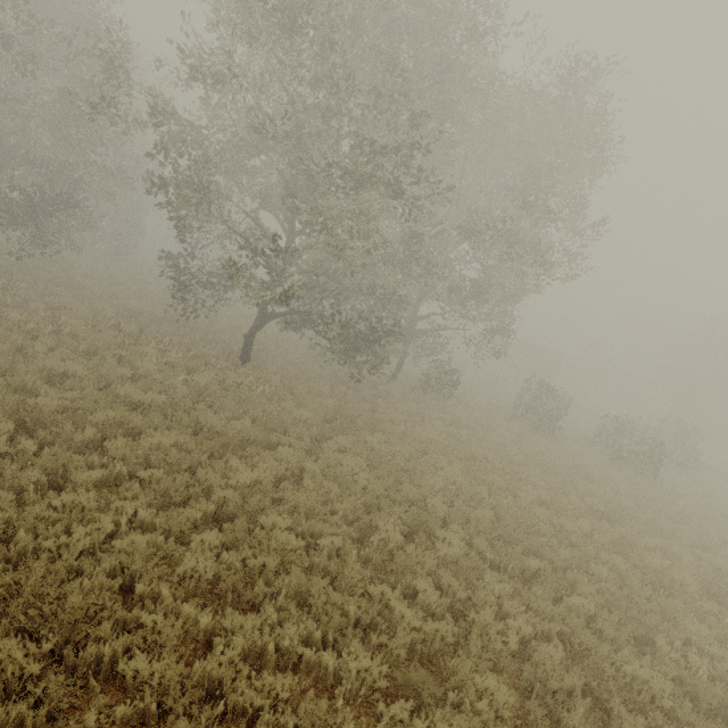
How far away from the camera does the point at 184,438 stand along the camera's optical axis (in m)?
9.33

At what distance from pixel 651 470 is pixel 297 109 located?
82.5 ft

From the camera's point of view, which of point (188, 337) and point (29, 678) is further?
point (188, 337)

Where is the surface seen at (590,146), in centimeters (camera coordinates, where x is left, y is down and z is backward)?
(-1035, -992, -1930)

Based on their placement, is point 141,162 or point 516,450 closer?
point 516,450

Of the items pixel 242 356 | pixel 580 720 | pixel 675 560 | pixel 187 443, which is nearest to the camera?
pixel 580 720

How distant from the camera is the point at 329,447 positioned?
484 inches

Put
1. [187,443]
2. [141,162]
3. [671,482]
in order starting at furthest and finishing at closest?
[141,162] > [671,482] > [187,443]

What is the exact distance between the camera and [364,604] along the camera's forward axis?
21.1ft

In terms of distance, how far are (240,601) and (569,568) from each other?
7924mm

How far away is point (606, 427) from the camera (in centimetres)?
2530

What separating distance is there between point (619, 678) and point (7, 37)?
22.4 metres

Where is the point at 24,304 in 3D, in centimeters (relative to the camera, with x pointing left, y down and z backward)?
(1220, -214, -1530)

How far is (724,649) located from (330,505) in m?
7.99

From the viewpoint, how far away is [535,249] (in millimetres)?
17927

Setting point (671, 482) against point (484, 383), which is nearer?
point (671, 482)

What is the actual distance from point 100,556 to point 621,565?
10.9 meters

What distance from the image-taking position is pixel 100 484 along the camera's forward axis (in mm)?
7518

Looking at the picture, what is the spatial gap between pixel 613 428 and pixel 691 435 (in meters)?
8.03

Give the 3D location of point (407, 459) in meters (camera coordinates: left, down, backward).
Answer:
(-1.41, 3.06, -13.62)

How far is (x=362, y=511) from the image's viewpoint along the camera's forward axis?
29.6 ft
